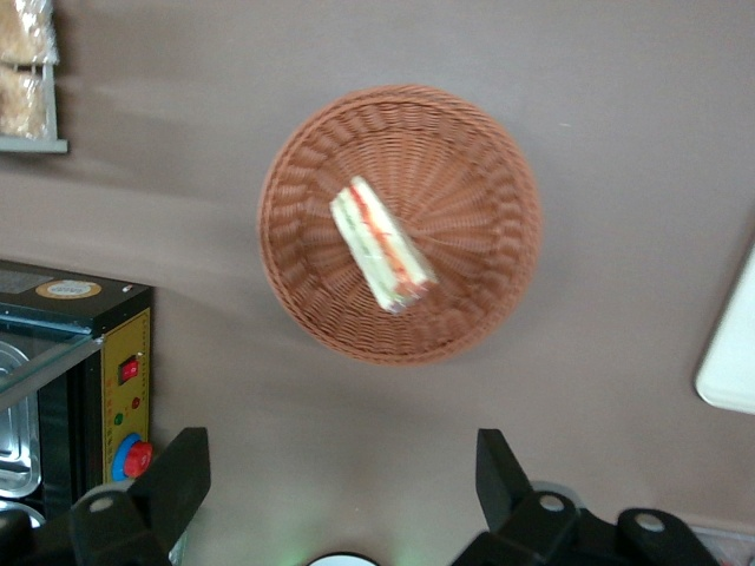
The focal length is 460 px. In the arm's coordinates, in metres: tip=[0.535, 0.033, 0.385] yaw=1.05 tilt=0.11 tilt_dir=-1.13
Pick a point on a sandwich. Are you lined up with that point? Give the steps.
Sandwich: pixel (380, 244)
Spot straight below the gripper: (384, 270)
Error right in the image ≈ -0.004 m
Error up in the image ≈ 0.022 m
Image right, in the arm's axes = (cos(yaw), sin(yaw)) = (cos(1.05), sin(1.05)) = (0.498, 0.867)
Image up, in the arm's axes = (-sin(yaw), cos(yaw)) = (-0.867, 0.498)
Move = error right * image right + error up * image up = -0.004 * (0.498, 0.867) + 0.022 * (-0.867, 0.498) = (-0.021, 0.007) m
Target = tip + move = (0.535, 0.033) + (-0.021, 0.007) = (0.514, 0.040) m
Length of the move = sqrt((-0.021)^2 + 0.007^2) = 0.022 m
Lined up (within 0.02 m)? 0.022 >= 0.02, so no
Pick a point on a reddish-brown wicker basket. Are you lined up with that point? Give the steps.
Reddish-brown wicker basket: pixel (472, 155)
Spot straight below the gripper: (384, 270)
Error right in the image ≈ 0.089 m
Error up in the image ≈ 0.106 m
Image right, in the arm's axes = (cos(yaw), sin(yaw)) = (cos(1.05), sin(1.05)) = (0.498, 0.867)
Image up, in the arm's axes = (-sin(yaw), cos(yaw)) = (-0.867, 0.498)
Move = error right * image right + error up * image up = 0.089 * (0.498, 0.867) + 0.106 * (-0.867, 0.498) = (-0.048, 0.130) m
Target = tip + move = (0.535, 0.033) + (-0.048, 0.130) = (0.487, 0.163) m
Length of the move = sqrt((-0.048)^2 + 0.130^2) = 0.139 m
Lined up (within 0.02 m)? 0.139 >= 0.02, so no
